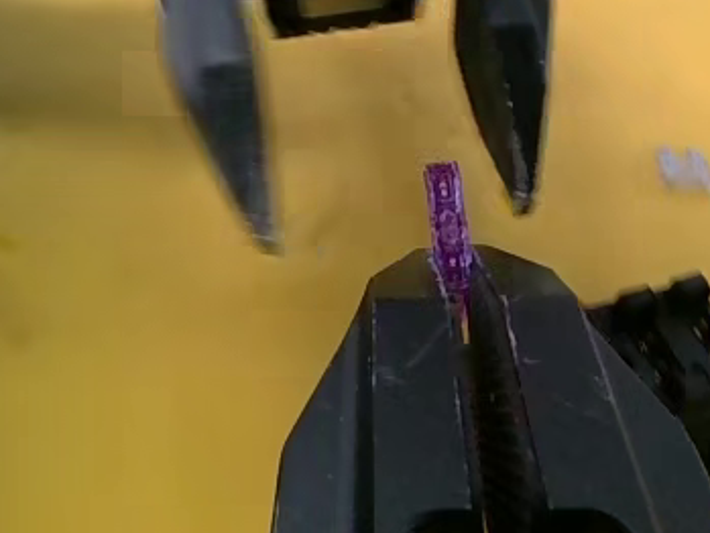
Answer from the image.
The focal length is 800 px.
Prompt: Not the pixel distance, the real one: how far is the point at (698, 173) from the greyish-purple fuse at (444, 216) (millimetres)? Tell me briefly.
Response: Around 201 mm, point to point.

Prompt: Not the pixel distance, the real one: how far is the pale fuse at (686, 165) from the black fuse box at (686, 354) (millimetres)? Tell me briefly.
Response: Around 107 mm, point to point.

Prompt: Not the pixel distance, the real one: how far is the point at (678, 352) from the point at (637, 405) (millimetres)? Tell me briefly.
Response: Around 132 mm, point to point.

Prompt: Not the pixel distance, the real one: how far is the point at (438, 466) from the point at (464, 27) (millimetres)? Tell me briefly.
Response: Around 129 mm, point to point.

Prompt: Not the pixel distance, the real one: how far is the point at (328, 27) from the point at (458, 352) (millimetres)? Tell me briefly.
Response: Around 141 mm, point to point.

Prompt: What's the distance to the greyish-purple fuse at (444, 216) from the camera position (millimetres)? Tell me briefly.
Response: Maybe 102 mm.

